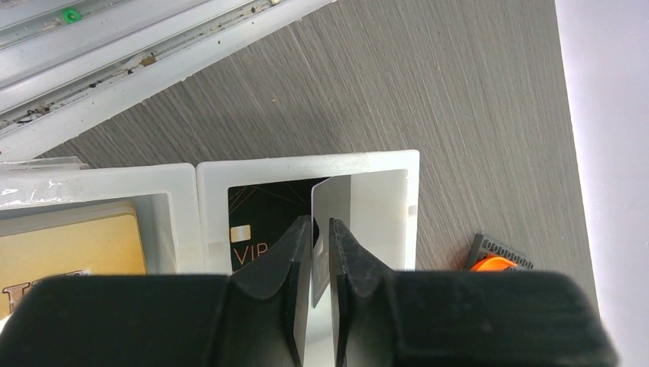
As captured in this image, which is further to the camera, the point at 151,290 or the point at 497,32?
the point at 497,32

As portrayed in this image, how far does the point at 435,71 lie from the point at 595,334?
0.299 meters

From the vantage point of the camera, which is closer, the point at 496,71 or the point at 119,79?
the point at 119,79

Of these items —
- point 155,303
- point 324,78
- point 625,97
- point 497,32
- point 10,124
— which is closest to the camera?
point 155,303

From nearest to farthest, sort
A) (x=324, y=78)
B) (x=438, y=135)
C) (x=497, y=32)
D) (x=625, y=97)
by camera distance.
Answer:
(x=324, y=78), (x=438, y=135), (x=497, y=32), (x=625, y=97)

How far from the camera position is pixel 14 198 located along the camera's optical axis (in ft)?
0.319

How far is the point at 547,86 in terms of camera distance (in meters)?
0.404

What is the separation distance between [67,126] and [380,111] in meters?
0.208

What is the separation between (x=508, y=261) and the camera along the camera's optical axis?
1.169 ft

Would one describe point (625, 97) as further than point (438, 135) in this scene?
Yes

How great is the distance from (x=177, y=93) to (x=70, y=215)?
0.083m

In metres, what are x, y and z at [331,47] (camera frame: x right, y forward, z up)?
(0.005, 0.237, 0.098)

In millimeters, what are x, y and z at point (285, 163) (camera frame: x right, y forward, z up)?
(-17, 144, 9)

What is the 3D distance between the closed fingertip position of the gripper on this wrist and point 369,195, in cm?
6.5

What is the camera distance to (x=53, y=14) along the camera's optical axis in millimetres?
187

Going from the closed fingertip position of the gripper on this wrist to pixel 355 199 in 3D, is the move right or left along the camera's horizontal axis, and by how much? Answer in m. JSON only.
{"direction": "right", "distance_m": 0.023}

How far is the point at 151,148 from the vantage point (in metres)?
0.184

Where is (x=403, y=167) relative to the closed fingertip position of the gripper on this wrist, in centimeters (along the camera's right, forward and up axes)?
(4.7, 3.3, 2.8)

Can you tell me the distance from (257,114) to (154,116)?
6.1cm

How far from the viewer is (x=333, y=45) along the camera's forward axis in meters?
0.238

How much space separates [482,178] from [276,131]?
9.67 inches

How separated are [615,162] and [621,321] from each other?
355mm

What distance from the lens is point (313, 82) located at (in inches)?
9.19

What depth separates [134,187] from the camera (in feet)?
0.376

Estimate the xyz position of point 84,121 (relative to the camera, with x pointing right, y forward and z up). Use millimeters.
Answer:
(-128, 175, 34)

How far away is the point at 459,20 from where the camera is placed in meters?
0.304

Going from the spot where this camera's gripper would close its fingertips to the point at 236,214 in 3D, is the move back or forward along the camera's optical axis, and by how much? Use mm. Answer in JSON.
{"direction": "forward", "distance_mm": 27}
